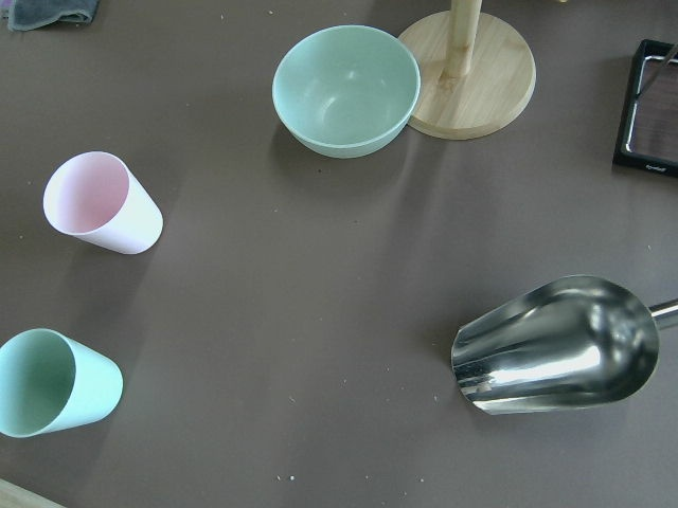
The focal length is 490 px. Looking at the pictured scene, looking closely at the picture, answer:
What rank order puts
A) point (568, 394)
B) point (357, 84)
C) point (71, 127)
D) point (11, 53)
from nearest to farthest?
point (568, 394) → point (357, 84) → point (71, 127) → point (11, 53)

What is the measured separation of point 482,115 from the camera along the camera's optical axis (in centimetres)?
47.1

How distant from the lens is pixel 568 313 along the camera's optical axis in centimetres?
37.9

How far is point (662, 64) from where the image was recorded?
1.356 feet

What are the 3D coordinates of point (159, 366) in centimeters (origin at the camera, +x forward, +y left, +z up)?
(43.6, 16.1, -10.2)

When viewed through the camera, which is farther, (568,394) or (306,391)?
(306,391)

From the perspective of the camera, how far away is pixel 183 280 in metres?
0.461

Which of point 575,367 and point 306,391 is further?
point 306,391

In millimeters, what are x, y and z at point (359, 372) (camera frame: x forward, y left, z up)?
(415, -16, -101)

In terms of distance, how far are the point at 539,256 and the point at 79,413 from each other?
396 mm

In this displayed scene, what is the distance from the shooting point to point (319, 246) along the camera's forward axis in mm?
457

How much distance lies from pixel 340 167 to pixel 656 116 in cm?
29.8

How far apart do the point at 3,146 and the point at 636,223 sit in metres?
0.646

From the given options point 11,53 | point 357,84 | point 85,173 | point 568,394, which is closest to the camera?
point 568,394

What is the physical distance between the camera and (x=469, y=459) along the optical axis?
384 mm

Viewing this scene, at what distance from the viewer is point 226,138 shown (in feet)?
1.666

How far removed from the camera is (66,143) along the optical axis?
1.733 feet

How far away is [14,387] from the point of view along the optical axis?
38.3 cm

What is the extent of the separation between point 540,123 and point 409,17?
18.7 centimetres

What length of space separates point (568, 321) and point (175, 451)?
33.6 centimetres

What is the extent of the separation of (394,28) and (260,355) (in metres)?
0.372

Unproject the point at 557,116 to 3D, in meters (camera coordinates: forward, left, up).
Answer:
(0.473, -0.210, 0.131)

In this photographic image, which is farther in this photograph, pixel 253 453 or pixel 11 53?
pixel 11 53
